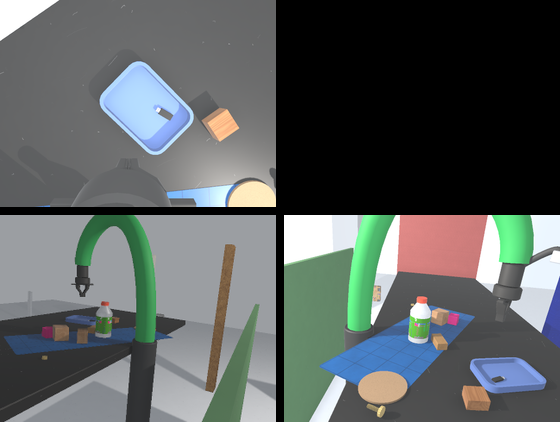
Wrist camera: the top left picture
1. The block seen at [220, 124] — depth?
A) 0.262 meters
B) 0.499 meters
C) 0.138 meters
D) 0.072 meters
A
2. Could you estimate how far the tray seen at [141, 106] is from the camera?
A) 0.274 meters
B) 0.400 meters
A
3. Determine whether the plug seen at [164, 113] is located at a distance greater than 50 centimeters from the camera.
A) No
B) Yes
A
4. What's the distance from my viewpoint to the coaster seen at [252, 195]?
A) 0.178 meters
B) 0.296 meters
B
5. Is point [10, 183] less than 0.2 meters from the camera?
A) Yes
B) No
B
